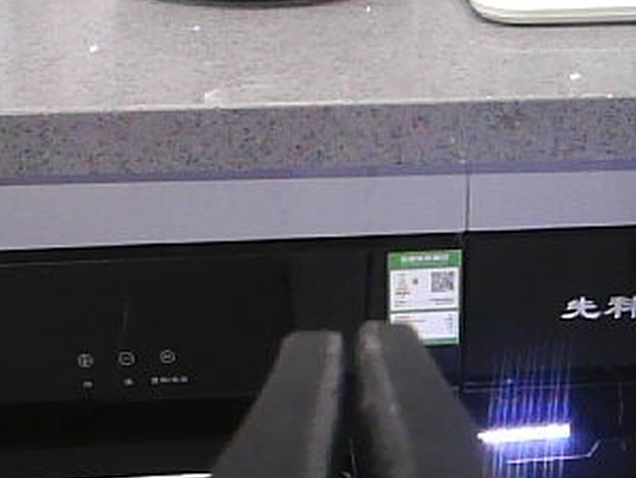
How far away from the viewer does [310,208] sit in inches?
24.22

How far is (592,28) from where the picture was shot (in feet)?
2.261

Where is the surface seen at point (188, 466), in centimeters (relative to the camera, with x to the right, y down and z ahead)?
(-7.9, 13.8, 67.0)

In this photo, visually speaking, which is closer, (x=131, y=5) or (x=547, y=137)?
(x=547, y=137)

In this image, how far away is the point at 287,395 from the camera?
10.3 cm

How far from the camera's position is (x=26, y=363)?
0.655 metres

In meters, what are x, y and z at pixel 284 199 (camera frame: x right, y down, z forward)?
(-0.019, -0.023, 0.611)

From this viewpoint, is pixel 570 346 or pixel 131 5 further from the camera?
pixel 131 5

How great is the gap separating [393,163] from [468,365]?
0.500 ft

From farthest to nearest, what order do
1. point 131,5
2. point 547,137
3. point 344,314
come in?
point 131,5
point 344,314
point 547,137

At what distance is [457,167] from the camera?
0.601 m

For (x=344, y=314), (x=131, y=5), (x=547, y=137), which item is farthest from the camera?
(x=131, y=5)

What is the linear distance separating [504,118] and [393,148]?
64 mm

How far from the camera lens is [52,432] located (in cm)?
67.2

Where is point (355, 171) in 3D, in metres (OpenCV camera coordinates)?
(0.021, -0.038, 0.600)

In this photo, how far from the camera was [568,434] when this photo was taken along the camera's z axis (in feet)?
2.294

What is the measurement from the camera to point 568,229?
0.631 meters

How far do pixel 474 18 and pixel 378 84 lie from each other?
0.489 feet

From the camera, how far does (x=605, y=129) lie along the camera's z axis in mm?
586

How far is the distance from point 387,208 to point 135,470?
22.6 centimetres

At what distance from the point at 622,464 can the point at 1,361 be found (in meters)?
0.401

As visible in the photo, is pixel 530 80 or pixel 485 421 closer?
pixel 530 80

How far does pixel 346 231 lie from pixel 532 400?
0.172 meters
